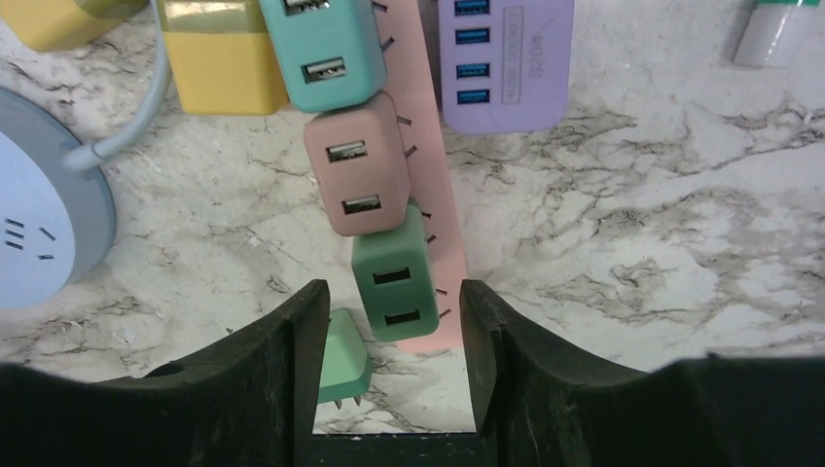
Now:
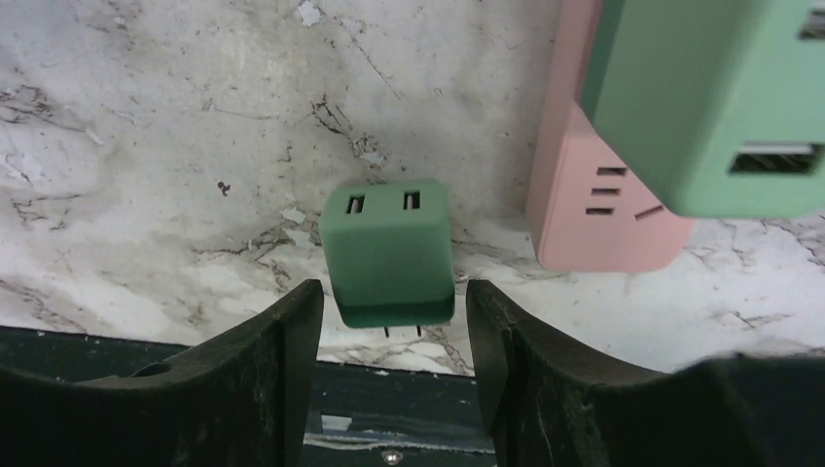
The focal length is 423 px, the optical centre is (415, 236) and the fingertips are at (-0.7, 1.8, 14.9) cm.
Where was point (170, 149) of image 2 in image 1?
[198, 315]
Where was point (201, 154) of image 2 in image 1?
[215, 315]
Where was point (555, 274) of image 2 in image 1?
[441, 352]
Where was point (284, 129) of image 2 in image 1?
[255, 295]
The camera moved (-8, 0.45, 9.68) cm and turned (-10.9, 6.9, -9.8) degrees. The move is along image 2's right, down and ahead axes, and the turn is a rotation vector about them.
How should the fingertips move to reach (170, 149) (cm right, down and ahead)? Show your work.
In image 1: (198, 315)
Lens distortion: small
With the camera's turn undone = (198, 315) rotated by (10.9, -6.9, 9.8) degrees = (127, 192)
Parallax in x = 127 − 170 = -43 px
Pixels from centre = 127 − 415 = -288 px
Depth = (focal length × move right − pixels from centre × move ahead) ÷ parallax = (423 × (-8) − (-288) × 9.68) ÷ (-43) = (-3384 − (-2787.84)) ÷ (-43) = -596.16 ÷ (-43) = 13.9 cm
Right of the camera = (x − centre x) × depth ÷ focal length = (170 − 415) × 13.9 ÷ 423 = -8.1 cm
Down from the camera = (y − centre y) × depth ÷ focal length = (149 − 236) × 13.9 ÷ 423 = -2.9 cm
Offset = (right, down, depth) − fingertips = (-8.1, -2.9, 13.9) − (-0.7, 1.8, 14.9) = (-7.4, -4.7, -1.0) cm
Is that point where the fingertips would close? no
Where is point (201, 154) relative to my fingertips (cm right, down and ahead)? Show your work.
In image 1: (215, 315)
Lens distortion: small
With the camera's turn undone = (215, 315) rotated by (10.9, -6.9, 9.8) degrees = (147, 195)
Parallax in x = 147 − 201 = -54 px
Pixels from centre = 147 − 415 = -268 px
Depth = (focal length × move right − pixels from centre × move ahead) ÷ parallax = (423 × (-8) − (-268) × 9.68) ÷ (-54) = (-3384 − (-2594.24)) ÷ (-54) = -789.76 ÷ (-54) = 14.6 cm
Right of the camera = (x − centre x) × depth ÷ focal length = (201 − 415) × 14.6 ÷ 423 = -7.4 cm
Down from the camera = (y − centre y) × depth ÷ focal length = (154 − 236) × 14.6 ÷ 423 = -2.8 cm
Offset = (right, down, depth) − fingertips = (-7.4, -2.8, 14.6) − (-0.7, 1.8, 14.9) = (-6.7, -4.6, -0.3) cm
Is that point where the fingertips would close? no
